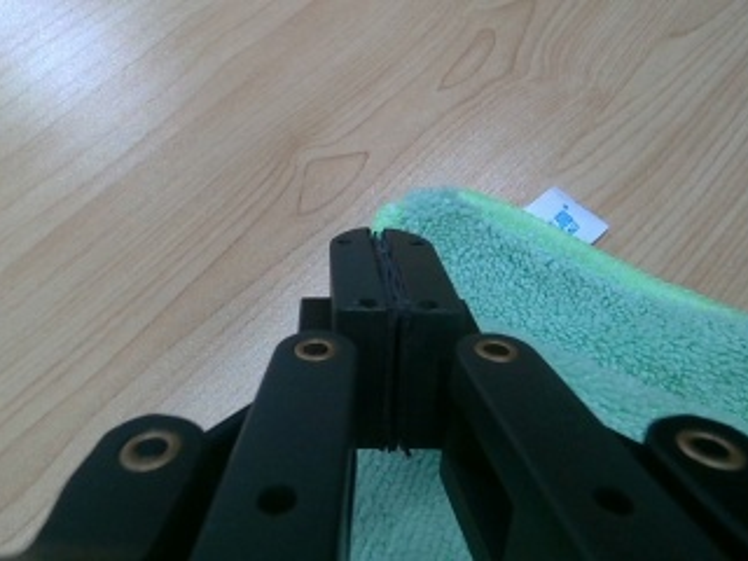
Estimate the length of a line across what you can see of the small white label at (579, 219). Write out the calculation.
True size ≈ 2.2 cm
Edge pixels: (537, 197), (603, 233)
Size in pixels = √((603 - 537)² + (233 - 197)²) = 75 px
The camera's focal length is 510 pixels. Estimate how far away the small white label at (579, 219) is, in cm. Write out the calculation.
Depth = focal length × true size / size in pixels = 510 × 2.2 / 75 = 15.0 cm
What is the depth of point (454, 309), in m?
0.087
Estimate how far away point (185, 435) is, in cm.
6.3
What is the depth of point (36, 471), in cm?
12.4
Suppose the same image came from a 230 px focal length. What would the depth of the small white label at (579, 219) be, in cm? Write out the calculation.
Depth = focal length × true size / size in pixels = 230 × 2.2 / 75 = 6.7 cm
